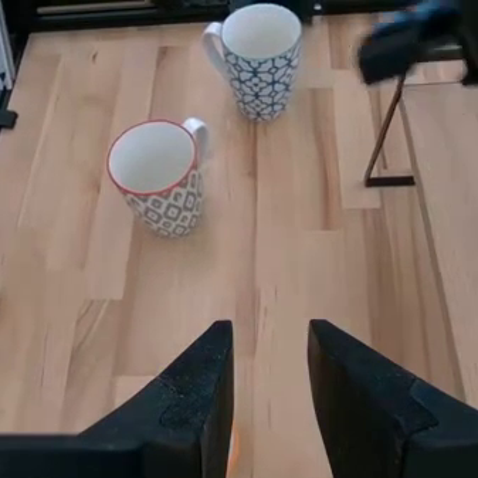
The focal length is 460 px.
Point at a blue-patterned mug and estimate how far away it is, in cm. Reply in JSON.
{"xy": [258, 34], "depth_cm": 50.2}
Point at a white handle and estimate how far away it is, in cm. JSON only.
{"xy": [212, 40], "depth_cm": 50.5}
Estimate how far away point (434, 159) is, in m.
0.348
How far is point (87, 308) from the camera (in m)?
0.479
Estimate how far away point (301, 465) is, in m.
0.401
